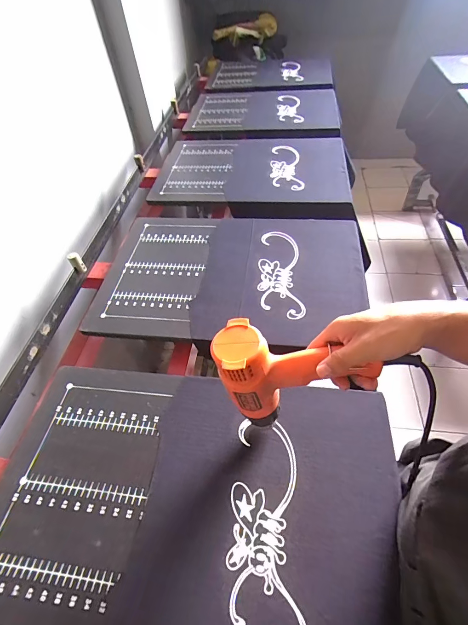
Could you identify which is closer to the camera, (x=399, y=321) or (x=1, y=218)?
(x=399, y=321)

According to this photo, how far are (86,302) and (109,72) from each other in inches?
32.45

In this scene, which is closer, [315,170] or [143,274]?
[143,274]

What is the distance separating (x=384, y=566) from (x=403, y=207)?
2453 mm

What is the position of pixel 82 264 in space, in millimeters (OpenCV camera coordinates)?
(-365, -116, 780)

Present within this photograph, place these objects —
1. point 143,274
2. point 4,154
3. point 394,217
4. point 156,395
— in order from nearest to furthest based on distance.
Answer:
1. point 156,395
2. point 143,274
3. point 4,154
4. point 394,217

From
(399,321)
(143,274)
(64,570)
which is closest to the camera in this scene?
(399,321)

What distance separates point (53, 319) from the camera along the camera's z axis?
0.703 m

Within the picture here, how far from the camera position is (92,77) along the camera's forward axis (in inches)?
45.64

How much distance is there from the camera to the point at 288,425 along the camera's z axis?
1.713 ft

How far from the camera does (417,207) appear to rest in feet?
7.634

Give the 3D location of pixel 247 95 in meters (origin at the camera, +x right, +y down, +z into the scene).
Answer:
(0.062, -1.024, 1.529)

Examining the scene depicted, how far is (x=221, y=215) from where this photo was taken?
0.989 metres

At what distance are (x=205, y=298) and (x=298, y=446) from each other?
0.358 m

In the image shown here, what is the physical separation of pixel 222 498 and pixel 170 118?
1574mm

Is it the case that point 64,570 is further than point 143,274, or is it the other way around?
point 143,274

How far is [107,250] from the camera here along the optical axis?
43.50 inches

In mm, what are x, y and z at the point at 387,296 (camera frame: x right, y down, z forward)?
(923, -95, 1947)

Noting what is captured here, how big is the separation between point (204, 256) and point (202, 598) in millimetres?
643

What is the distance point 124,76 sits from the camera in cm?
116.1

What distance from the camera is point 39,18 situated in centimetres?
116.9

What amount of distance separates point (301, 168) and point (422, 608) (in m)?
1.069

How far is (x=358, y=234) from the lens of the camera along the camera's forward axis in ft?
2.660
